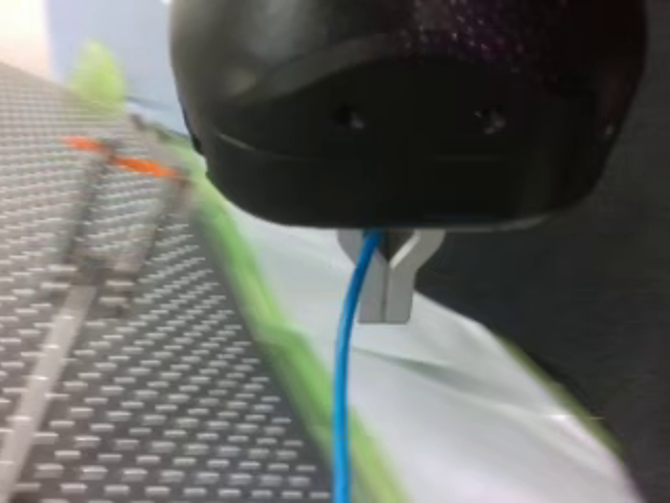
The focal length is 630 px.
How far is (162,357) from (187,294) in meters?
0.097

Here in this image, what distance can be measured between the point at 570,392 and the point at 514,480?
31.2 centimetres

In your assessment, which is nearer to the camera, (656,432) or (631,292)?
(656,432)

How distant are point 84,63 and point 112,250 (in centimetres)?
41.7

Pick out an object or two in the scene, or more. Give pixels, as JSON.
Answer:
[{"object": "blue cable", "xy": [344, 401]}]

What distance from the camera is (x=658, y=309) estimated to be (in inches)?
25.14

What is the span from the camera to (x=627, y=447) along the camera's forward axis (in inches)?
25.74

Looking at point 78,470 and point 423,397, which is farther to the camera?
point 423,397

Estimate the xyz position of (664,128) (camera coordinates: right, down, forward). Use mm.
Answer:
(314, -116, 611)

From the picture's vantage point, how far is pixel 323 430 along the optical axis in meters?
0.424

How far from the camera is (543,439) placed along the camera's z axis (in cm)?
62.3

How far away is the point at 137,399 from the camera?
35.7cm

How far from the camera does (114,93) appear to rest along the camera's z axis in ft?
2.711

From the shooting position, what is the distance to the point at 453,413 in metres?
0.567

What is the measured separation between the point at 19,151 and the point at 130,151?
0.560 feet

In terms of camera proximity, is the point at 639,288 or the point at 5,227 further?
the point at 639,288

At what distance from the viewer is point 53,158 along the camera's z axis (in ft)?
1.942

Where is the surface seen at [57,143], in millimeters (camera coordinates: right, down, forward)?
(-271, -105, 629)
